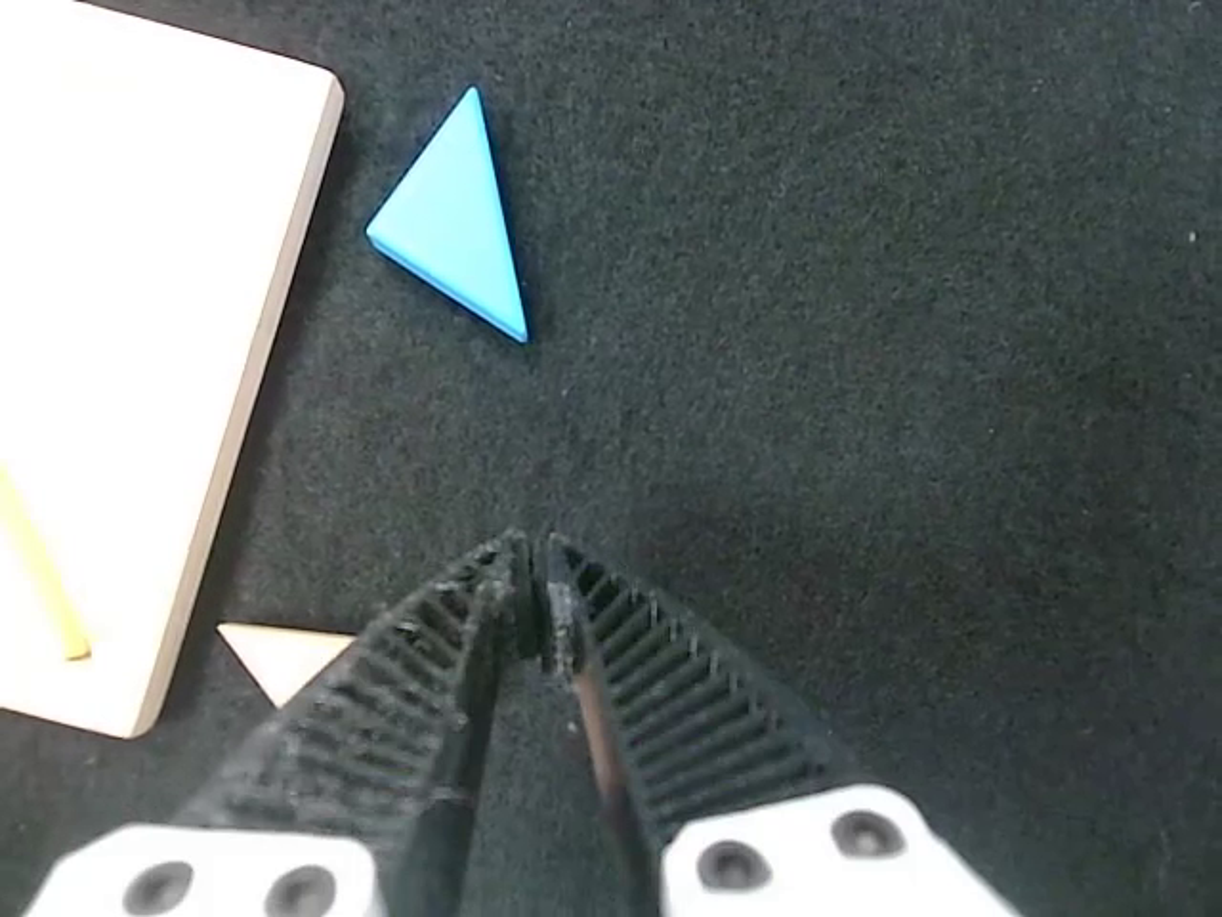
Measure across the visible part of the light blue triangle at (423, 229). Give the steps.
Real span ≈ 2.4 cm
Edges: (370, 241), (504, 213)
Span in the image = √((504 - 370)² + (241 - 213)²) = 137 px
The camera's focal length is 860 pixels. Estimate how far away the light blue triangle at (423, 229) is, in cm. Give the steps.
Depth = focal length × real span / span in the image = 860 × 2.4 / 137 = 15.1 cm
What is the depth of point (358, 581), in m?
0.15
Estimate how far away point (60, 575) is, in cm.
14.6
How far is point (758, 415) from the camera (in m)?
0.16
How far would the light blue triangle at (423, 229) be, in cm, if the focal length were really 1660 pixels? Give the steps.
Depth = focal length × real span / span in the image = 1660 × 2.4 / 137 = 29.1 cm
